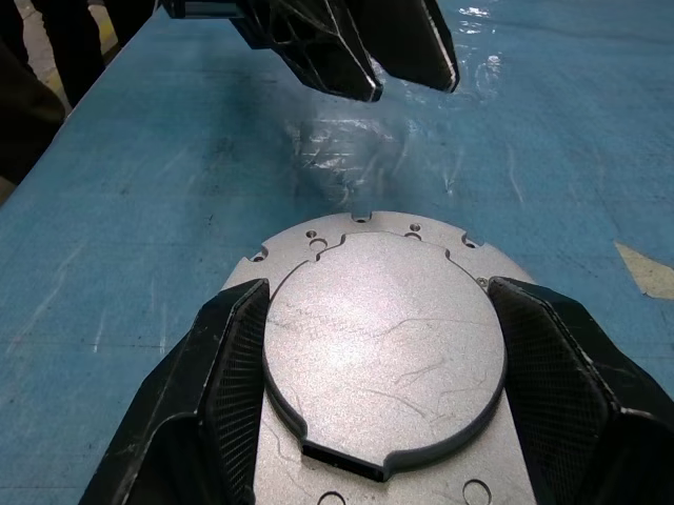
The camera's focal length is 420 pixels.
| camera-to-surface at (334, 209) distance | 18.7 cm |
| camera depth of the surface at (395, 383) | 8.0 cm |
| the surface at (375, 475) camera depth | 7.0 cm |
